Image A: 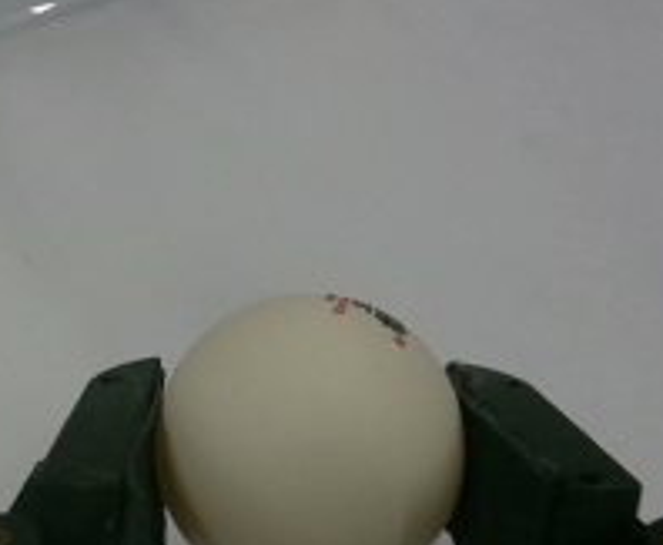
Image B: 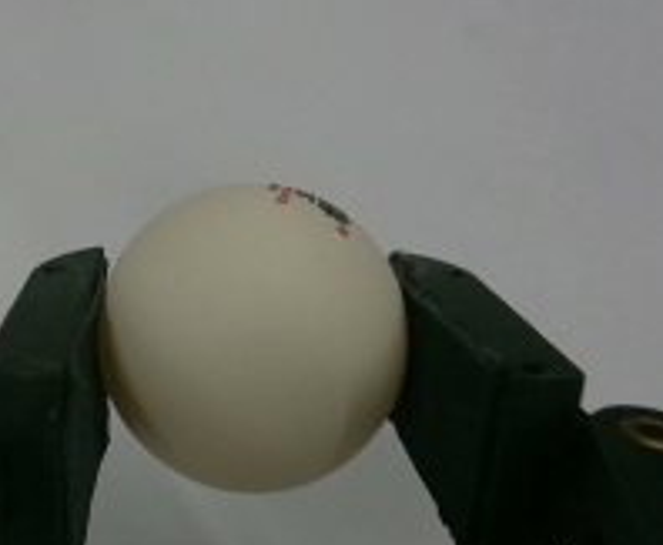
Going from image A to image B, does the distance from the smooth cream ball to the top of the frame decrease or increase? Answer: Decrease.
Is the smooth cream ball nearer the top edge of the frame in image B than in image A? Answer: Yes.
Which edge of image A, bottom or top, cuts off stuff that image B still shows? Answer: Bottom.
